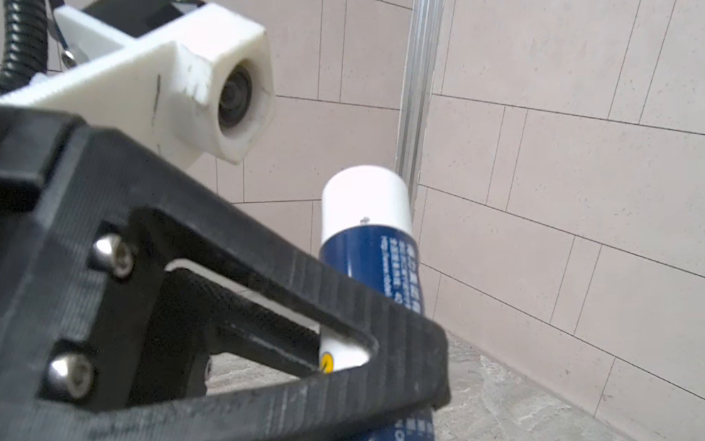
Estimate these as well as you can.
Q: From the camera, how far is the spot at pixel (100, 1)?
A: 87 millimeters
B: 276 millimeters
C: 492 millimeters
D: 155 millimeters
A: D: 155 millimeters
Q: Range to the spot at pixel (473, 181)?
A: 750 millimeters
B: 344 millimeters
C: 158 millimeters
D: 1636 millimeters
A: A: 750 millimeters
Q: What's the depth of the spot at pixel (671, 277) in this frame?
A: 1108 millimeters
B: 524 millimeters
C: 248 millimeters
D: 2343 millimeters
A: B: 524 millimeters
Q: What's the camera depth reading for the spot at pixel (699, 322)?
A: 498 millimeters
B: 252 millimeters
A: A: 498 millimeters
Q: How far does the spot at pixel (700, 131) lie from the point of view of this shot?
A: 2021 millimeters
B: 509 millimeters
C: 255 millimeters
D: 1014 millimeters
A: B: 509 millimeters
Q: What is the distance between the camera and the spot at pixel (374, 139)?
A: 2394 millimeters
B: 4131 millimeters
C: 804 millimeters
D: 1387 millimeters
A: C: 804 millimeters
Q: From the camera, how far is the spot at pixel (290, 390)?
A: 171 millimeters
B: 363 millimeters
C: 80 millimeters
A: C: 80 millimeters
